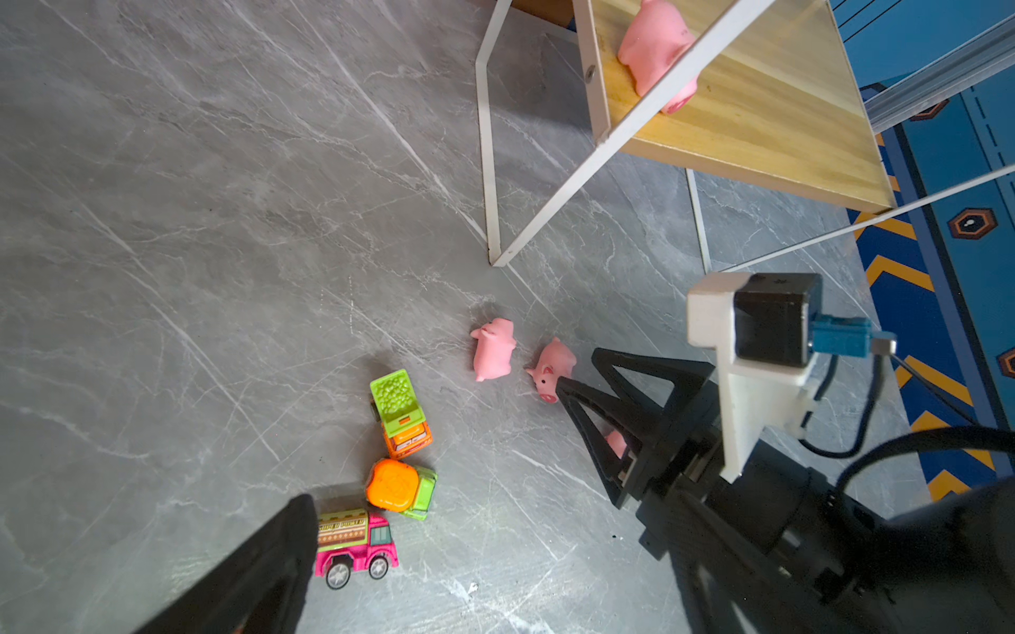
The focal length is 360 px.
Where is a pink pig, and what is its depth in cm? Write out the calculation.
Position in the image: (558, 360)
Edges: (537, 391), (570, 351)
Span in pixels = sqrt((570 - 537)**2 + (391 - 351)**2) = 52 px
Physical span ~ 4.1 cm
Distance from the camera = focal length * physical span / span in pixels = 360 * 4.1 / 52 = 28.4 cm
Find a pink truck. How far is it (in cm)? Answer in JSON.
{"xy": [354, 533], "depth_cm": 21.1}
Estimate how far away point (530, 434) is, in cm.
29.6
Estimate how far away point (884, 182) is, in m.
0.287
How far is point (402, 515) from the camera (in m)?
0.244
